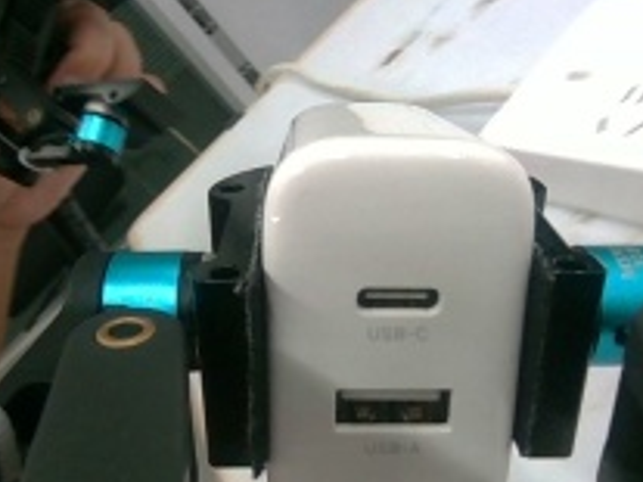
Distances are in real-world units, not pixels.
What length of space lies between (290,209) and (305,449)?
3.4 centimetres

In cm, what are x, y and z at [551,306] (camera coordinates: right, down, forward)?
(2.9, 0.8, 8.6)

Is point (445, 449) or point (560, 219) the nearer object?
point (445, 449)

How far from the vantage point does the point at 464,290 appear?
3.44 inches

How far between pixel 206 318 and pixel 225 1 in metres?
2.129

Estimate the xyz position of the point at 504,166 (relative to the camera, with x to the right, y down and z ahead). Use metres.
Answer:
(0.023, -0.009, 0.084)

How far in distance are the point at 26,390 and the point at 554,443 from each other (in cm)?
7.0

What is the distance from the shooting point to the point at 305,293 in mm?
87

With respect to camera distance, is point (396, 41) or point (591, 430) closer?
point (591, 430)

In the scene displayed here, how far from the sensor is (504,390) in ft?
0.300

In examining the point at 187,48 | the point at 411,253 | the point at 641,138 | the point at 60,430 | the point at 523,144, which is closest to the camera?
the point at 60,430

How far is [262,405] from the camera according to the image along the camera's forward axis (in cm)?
9.2

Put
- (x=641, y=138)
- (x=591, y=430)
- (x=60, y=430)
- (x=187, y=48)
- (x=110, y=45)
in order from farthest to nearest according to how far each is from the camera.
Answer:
(x=187, y=48), (x=110, y=45), (x=641, y=138), (x=591, y=430), (x=60, y=430)

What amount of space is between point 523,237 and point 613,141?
149 millimetres

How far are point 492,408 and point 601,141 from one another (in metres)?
0.154

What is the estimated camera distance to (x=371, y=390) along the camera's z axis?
0.091 meters

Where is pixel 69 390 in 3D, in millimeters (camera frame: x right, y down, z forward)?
(-25, 15, 66)

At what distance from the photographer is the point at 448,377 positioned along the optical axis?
9.0cm

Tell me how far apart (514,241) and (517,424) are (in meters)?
0.028

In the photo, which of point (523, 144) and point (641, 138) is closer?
point (641, 138)

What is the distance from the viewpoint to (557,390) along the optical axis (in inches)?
3.56

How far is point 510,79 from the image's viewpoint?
13.48 inches

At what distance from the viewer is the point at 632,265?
0.303ft
